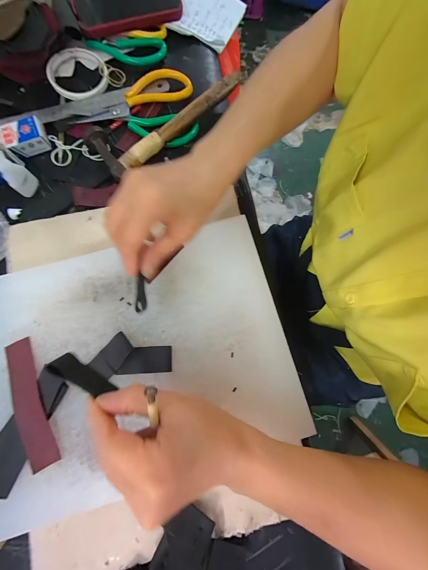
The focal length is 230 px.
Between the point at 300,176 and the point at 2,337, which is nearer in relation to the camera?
the point at 2,337

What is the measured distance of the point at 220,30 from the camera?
40.3 centimetres

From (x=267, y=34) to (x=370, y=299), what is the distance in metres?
2.160

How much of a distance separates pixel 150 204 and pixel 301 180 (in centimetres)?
125.8

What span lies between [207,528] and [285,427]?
0.395 ft

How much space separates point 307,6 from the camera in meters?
1.632

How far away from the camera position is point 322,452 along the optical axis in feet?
0.658

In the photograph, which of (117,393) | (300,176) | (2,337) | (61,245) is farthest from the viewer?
(300,176)

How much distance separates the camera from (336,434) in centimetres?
95.8

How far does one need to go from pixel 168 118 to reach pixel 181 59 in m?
0.127

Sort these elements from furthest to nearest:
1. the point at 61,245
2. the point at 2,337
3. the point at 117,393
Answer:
the point at 61,245 > the point at 2,337 > the point at 117,393

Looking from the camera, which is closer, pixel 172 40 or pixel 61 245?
pixel 61 245

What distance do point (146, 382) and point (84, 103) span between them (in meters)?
0.419

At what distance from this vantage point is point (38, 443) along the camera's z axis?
22.5cm

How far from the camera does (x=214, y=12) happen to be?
0.402 m

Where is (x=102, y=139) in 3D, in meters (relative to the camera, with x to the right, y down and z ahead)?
(-0.159, -0.208, 0.324)

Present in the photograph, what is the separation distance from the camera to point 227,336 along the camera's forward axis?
0.827 ft

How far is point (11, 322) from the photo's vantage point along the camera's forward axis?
0.248 metres

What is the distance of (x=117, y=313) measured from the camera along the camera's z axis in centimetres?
25.3

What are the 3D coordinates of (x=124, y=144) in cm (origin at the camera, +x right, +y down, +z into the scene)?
(-13.5, -21.4, 34.3)

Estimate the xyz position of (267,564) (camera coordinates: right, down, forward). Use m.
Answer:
(0.060, 0.314, 0.253)

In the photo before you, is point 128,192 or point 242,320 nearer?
point 128,192

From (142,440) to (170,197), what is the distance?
0.561 feet
